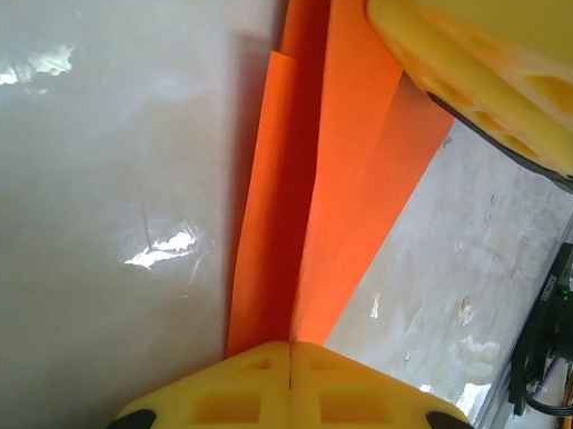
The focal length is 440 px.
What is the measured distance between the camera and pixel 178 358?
0.253ft

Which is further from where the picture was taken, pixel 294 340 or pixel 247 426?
pixel 294 340

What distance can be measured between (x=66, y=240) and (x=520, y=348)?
0.37m

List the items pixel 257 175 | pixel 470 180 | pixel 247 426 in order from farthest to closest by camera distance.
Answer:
pixel 470 180 > pixel 257 175 > pixel 247 426

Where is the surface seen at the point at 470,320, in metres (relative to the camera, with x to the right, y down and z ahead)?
(0.091, 0.053, 0.217)

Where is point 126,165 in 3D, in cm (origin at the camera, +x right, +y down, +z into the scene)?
(-2.3, -0.7, 6.3)

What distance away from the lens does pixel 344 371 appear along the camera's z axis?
7.7 centimetres

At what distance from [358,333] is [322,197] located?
0.06 metres

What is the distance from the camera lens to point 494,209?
22.2cm

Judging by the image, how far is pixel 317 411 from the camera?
6.4 centimetres

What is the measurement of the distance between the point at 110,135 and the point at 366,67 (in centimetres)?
5.3

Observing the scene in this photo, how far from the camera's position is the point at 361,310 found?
0.417 ft

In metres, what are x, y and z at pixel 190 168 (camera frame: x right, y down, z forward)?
(-0.016, -0.008, 0.072)

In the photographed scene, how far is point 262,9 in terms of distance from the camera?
77 millimetres

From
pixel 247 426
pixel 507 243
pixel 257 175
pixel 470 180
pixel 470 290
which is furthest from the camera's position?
pixel 507 243

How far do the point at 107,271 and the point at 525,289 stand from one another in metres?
0.34

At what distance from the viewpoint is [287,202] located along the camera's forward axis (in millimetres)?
87

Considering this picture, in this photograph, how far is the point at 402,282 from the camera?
147 mm

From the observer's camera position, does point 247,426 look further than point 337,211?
No

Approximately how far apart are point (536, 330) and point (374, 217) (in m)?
0.31

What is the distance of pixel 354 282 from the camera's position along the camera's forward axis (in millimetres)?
119

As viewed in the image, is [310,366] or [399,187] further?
[399,187]

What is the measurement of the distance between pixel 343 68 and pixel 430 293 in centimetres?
11.3
